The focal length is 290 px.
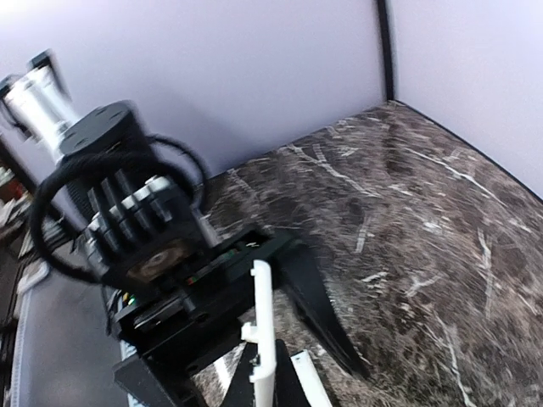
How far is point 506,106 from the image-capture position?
41.8 centimetres

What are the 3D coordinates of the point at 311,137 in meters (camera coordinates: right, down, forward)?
(0.123, -0.169, 0.722)

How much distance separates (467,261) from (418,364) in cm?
18.5

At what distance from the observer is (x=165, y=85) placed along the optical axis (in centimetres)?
57.9

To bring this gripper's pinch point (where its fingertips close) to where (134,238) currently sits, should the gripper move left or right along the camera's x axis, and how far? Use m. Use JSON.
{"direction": "left", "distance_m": 0.036}

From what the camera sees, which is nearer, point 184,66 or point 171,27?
point 171,27

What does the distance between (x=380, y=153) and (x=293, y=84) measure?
277 mm

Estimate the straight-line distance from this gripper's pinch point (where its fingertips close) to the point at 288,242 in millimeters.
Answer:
64

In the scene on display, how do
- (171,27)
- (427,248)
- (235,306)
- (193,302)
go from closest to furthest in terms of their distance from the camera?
(193,302) < (235,306) < (427,248) < (171,27)

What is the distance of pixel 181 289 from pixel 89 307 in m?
0.533

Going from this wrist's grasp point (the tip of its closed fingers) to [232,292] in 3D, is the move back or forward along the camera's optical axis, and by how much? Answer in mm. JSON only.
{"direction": "forward", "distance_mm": 46}

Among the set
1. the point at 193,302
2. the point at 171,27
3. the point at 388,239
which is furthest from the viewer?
the point at 171,27

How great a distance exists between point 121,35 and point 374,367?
2.392 ft

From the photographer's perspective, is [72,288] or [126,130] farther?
[72,288]

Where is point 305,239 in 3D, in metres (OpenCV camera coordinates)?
(0.075, 0.062, 0.509)

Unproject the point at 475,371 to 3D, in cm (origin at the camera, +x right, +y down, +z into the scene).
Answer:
(28.2, 22.3, 27.1)

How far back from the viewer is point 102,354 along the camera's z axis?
0.434m

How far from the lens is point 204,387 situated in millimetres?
364

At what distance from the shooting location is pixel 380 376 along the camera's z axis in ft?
1.034

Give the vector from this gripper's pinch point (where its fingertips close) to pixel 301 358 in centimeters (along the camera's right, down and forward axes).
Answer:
(5.0, 15.1, 25.2)

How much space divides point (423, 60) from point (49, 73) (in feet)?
2.521

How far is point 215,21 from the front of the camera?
0.532 metres

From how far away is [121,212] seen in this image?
0.243ft

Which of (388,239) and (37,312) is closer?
(388,239)

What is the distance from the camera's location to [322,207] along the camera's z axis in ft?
1.804

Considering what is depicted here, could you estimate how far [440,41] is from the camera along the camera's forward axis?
1.661 ft

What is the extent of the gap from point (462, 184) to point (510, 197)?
107 mm
